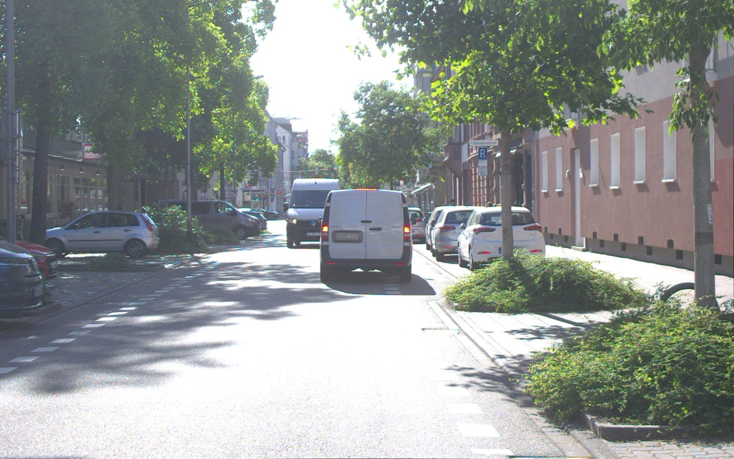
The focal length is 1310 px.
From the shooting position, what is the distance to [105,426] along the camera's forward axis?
9.42 metres

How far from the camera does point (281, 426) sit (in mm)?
9331

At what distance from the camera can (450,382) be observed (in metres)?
11.9

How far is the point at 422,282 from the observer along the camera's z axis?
26.8 metres

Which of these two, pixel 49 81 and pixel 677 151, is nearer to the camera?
pixel 677 151

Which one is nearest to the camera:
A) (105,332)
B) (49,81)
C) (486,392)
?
(486,392)

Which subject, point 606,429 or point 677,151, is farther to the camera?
point 677,151

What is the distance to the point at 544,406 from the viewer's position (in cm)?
1038

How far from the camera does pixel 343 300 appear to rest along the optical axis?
22.1m

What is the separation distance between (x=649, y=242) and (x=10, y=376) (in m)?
21.7

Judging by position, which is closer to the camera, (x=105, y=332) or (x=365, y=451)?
(x=365, y=451)

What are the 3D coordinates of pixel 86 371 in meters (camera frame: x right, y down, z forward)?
(-2.72, 1.43, 12.84)

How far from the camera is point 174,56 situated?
131 ft

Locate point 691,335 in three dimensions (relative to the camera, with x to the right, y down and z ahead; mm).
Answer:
(2329, 783, 9339)

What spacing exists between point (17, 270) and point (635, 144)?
19.7m

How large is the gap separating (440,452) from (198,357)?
5.72 metres

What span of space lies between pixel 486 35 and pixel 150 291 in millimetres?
10050

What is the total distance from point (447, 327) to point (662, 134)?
47.3 ft

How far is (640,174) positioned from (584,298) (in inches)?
558

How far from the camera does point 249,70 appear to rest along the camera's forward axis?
6872 centimetres

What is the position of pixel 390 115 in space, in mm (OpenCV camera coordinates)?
(1350, -5647, 68286)

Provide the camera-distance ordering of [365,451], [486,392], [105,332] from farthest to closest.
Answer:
[105,332] → [486,392] → [365,451]

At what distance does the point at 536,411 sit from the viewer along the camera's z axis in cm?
1025
